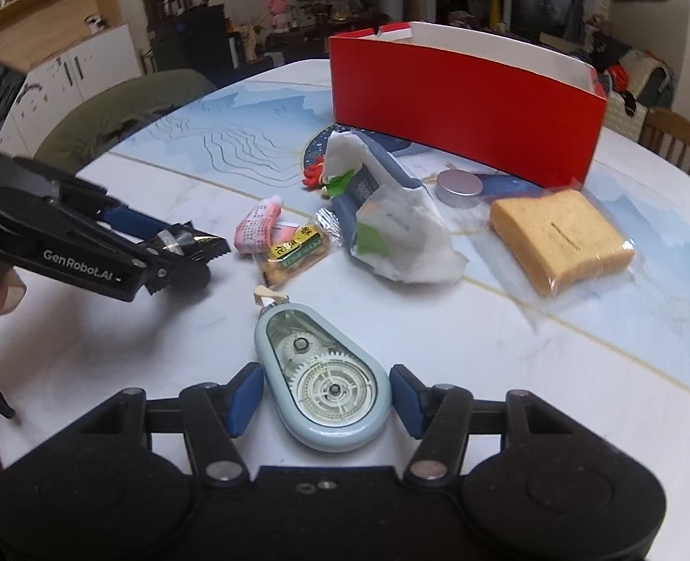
<question>What's the depth of the light blue tape roller @ [326, 382] in this frame, in cm?</question>
<answer>About 13.6 centimetres</answer>
<question>depth from camera for the yellow sponge @ [558, 237]
Answer in cm.</question>
<answer>About 20.5 centimetres</answer>
<question>Depth reading at pixel [81, 52], in cm?</question>
<answer>About 112.2 centimetres</answer>
<question>Is the round silver tin @ [458, 188] nearer to the point the photo was taken from than pixel [502, 386]?</question>
<answer>No</answer>
<question>What's the straight distance from the round silver tin @ [458, 188] over to the yellow sponge @ [558, 237], in cm?</question>
<answer>About 9.0 centimetres</answer>
